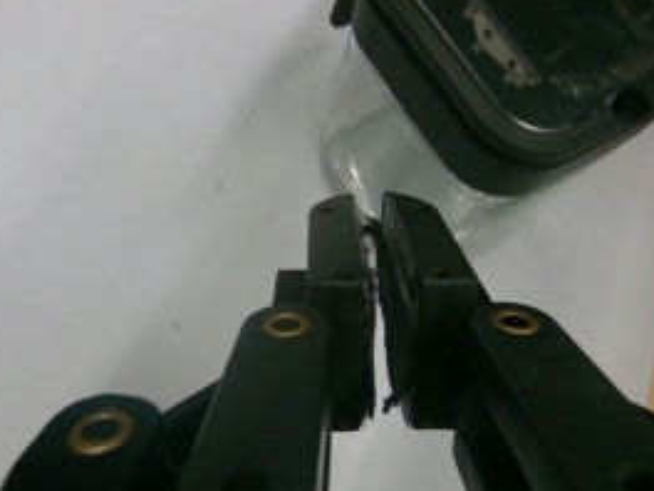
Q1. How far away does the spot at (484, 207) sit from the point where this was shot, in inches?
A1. Roughly 8.3 in from the viewpoint.

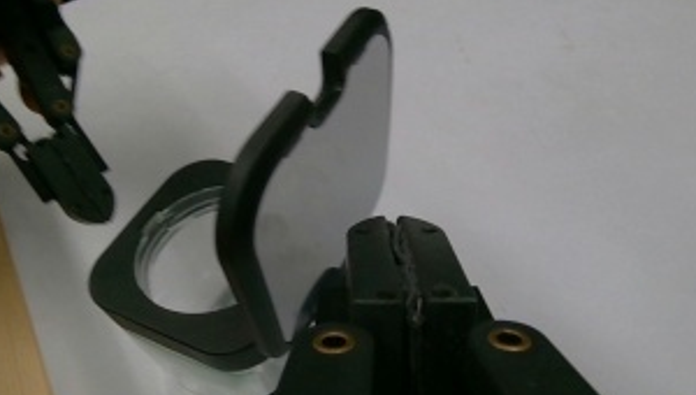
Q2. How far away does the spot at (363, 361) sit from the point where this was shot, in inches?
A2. Roughly 2.6 in from the viewpoint.

